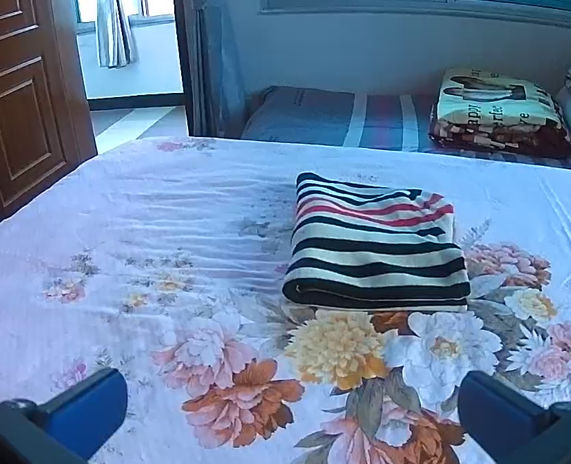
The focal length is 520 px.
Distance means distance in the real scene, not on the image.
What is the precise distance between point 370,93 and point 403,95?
15.1cm

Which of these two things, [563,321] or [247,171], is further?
[247,171]

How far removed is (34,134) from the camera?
7.617 ft

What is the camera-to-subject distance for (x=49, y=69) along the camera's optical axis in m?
2.37

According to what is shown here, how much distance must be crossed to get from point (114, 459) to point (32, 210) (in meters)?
0.54

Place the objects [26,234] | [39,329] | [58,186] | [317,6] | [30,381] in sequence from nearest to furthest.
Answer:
[30,381]
[39,329]
[26,234]
[58,186]
[317,6]

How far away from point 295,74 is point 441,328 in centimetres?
195.9

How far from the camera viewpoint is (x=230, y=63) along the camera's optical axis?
2.26m

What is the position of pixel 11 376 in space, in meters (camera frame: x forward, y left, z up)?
(0.480, 0.295, -0.153)

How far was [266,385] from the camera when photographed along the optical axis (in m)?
0.48

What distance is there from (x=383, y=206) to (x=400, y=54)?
170.2cm

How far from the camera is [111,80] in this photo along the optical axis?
3.89 meters

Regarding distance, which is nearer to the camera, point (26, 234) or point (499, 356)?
point (499, 356)

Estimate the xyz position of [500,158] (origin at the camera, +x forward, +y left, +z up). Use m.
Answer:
(1.612, -0.721, 0.252)

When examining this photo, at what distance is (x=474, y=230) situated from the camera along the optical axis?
0.73 metres

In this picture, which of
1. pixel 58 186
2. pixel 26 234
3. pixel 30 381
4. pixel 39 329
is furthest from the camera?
pixel 58 186

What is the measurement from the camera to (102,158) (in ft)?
3.26

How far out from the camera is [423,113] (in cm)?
200.4

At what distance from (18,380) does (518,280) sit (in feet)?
1.99

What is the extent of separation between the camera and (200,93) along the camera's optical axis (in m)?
2.32

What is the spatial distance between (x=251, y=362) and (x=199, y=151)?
602 millimetres

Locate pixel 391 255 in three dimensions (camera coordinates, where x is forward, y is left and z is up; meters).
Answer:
(0.592, -0.124, -0.027)
